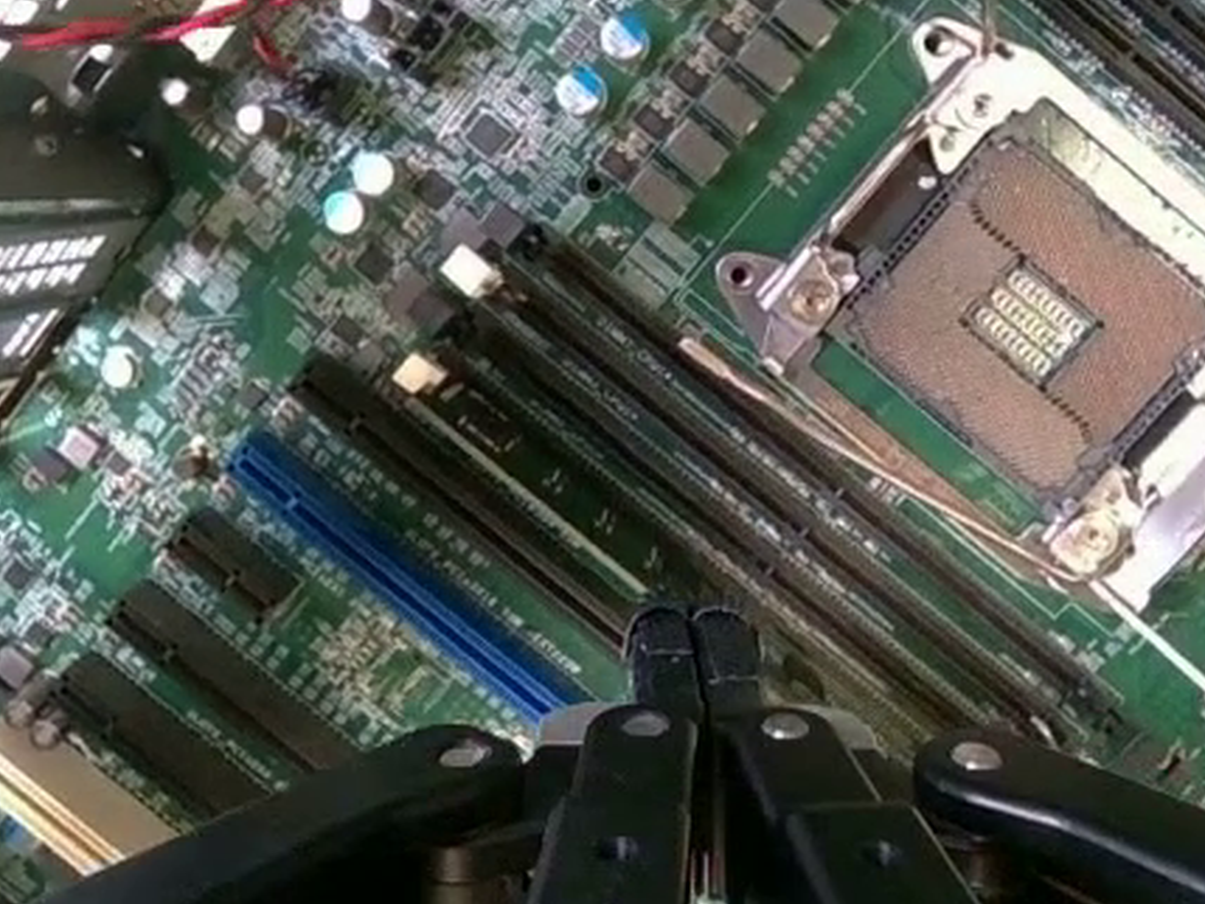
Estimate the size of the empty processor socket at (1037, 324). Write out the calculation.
Physical size ≈ 5.8 cm
Endpoints: (917, 221), (1151, 422)
Size in the image = √((1151 - 917)² + (422 - 221)²) = 308 px
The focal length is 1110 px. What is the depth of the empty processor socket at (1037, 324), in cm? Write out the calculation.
Depth = focal length × physical size / size in the image = 1110 × 5.8 / 308 = 20.9 cm
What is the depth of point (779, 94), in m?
0.204
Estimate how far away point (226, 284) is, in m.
0.218
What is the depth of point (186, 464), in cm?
21.8
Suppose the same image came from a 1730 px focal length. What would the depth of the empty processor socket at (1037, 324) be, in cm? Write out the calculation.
Depth = focal length × physical size / size in the image = 1730 × 5.8 / 308 = 32.6 cm
